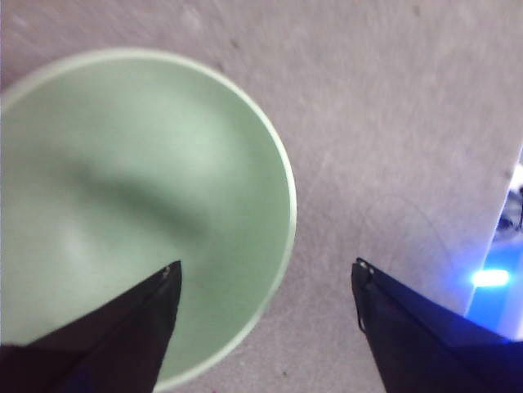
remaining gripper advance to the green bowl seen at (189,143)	0.12 meters
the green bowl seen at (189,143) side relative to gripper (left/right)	left
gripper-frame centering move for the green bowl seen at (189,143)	0.05 meters left, 0.02 meters up
